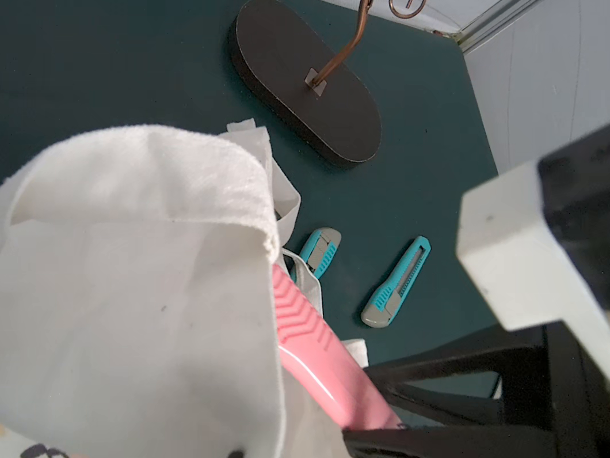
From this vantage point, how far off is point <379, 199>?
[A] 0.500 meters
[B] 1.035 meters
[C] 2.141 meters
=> A
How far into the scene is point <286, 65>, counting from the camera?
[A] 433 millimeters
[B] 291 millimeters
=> A
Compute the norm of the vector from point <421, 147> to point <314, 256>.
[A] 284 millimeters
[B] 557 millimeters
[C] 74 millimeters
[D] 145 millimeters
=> A
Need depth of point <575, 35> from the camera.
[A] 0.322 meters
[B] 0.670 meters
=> B
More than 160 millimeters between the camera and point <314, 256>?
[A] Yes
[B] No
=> A
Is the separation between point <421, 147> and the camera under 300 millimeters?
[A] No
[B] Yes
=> A
